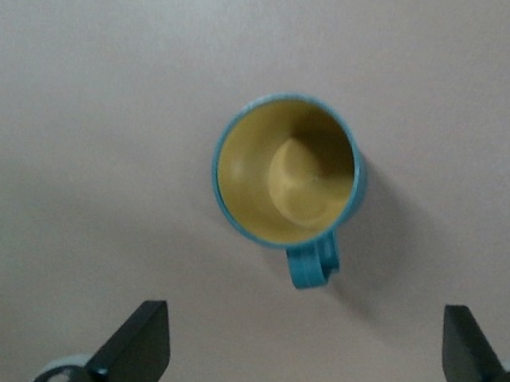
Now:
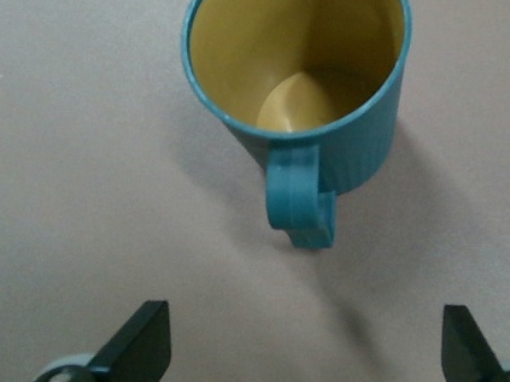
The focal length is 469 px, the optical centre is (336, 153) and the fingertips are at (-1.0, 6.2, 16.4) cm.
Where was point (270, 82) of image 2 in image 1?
[270, 155]
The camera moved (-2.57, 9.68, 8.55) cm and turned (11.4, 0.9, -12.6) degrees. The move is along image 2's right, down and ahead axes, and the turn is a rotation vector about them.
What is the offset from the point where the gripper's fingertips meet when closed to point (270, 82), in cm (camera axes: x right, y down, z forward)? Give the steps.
Match in image 1: (270, 155)
Lens distortion: small
With the camera's turn undone = (270, 155) rotated by (-11.4, -0.9, 12.6) degrees = (252, 233)
Parallax in y = 233 - 82 = 151 px
Pixels from centre = 233 - 153 = 80 px
Depth = (focal length · move down - pixels from centre · move ahead) / parallax = (469 · 9.68 - 80 · 8.55) / 151 = (4539.92 - 684) / 151 = 3855.92 / 151 = 25.5 cm
Right of the camera = (x - centre x) · depth / focal length = (270 - 336) · 25.5 / 469 = -3.6 cm
Down from the camera = (y - centre y) · depth / focal length = (82 - 153) · 25.5 / 469 = -3.9 cm
Offset = (right, down, depth) - fingertips = (-3.6, -3.9, 25.5) - (-1.0, 6.2, 16.4) = (-2.6, -10.1, 9.1) cm
Is that point where the fingertips would close? no
